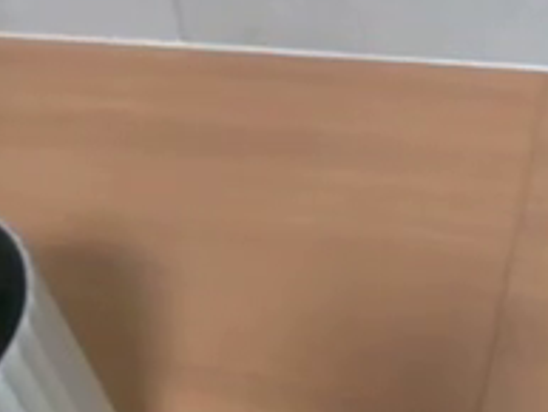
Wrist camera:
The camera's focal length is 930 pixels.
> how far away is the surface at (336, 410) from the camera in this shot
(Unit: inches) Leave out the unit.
21.1
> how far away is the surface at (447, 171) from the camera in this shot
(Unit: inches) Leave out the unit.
26.8
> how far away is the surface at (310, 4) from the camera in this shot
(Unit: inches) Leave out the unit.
30.6
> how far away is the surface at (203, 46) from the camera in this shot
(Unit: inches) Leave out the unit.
33.3
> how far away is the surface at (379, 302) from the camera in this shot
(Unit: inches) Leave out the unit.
23.5
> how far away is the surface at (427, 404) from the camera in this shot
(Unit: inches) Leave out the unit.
20.8
